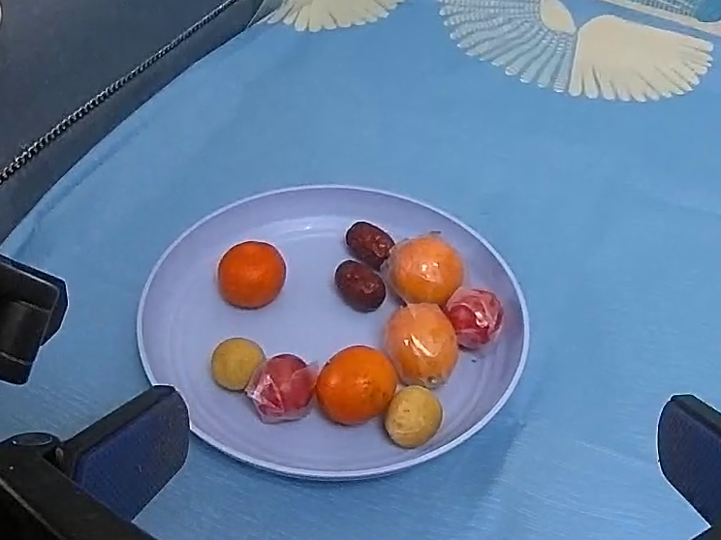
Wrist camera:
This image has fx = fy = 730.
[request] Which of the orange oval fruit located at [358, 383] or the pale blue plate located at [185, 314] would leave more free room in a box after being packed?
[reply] the orange oval fruit
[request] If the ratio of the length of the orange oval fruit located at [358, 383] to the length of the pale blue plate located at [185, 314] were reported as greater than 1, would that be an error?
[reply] yes
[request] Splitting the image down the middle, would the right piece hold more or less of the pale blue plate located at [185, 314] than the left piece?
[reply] less
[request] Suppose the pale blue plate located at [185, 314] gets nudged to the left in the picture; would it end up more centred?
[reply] no
